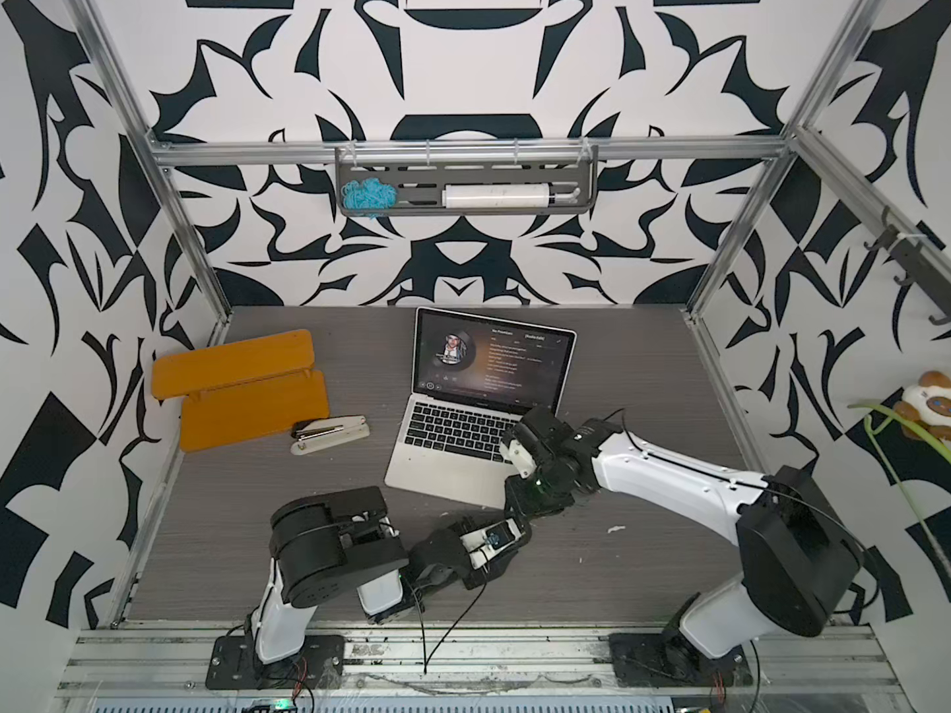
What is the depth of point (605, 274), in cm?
119.1
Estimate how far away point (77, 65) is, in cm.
77.2
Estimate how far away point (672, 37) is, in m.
0.816
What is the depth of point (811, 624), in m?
0.435
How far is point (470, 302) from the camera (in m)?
1.239
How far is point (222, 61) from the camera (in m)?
0.834
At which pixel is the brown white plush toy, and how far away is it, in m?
(949, 411), 0.608 m
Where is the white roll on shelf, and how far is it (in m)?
(455, 195), 0.914 m
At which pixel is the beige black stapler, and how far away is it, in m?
(310, 434), 0.977 m
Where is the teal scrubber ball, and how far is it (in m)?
(370, 195), 0.920 m
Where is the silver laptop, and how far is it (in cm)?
(474, 377), 99.9 cm
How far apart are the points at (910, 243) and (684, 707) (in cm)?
73.1
